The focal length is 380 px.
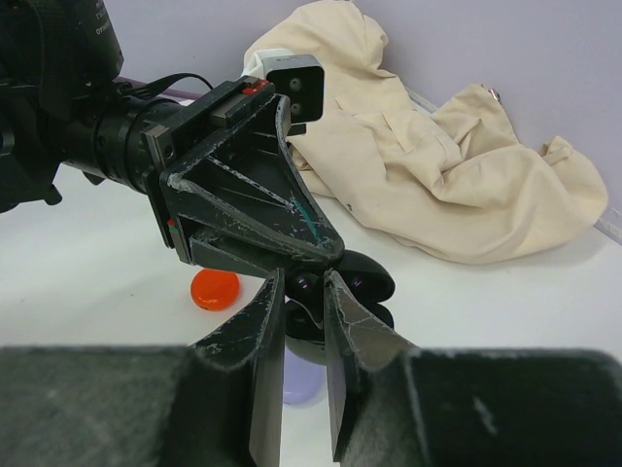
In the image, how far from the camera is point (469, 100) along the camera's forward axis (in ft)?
1.745

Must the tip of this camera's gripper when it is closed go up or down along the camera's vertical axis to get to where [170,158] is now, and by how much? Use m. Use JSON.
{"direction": "up", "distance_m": 0.052}

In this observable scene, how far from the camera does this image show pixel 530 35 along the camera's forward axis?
455 millimetres

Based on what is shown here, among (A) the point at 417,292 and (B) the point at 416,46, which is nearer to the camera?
(A) the point at 417,292

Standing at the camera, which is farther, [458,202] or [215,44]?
[215,44]

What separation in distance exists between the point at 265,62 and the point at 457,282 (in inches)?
11.76

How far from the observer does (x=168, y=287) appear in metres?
0.394

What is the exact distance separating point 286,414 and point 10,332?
274 millimetres

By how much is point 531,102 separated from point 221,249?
481 millimetres

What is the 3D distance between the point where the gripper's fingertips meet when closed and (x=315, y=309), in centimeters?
1.5

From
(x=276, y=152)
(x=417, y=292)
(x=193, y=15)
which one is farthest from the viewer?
(x=193, y=15)

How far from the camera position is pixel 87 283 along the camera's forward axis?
395mm

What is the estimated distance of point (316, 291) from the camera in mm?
157

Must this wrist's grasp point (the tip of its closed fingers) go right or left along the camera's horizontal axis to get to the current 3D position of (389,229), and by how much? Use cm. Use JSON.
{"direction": "right", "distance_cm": 8.9}

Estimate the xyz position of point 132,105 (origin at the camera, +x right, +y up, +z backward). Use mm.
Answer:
(-100, 72, -211)

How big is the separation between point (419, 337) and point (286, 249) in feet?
0.831

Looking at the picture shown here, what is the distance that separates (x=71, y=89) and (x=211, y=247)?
11.3 centimetres

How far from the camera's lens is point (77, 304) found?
378 mm

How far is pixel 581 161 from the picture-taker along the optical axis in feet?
1.339

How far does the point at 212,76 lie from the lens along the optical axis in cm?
69.3

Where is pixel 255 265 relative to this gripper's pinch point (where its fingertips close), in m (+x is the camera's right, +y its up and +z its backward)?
(-0.024, 0.003, -0.028)

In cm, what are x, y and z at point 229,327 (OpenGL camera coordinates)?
(-1.9, -2.2, -9.0)

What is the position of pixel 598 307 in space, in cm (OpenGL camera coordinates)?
(30.2, -7.7, -39.4)

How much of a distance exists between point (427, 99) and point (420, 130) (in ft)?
0.501

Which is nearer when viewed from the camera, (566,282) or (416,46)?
(566,282)

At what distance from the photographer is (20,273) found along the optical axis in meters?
0.400

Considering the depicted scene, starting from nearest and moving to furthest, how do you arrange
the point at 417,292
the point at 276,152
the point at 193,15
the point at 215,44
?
the point at 276,152 → the point at 417,292 → the point at 193,15 → the point at 215,44
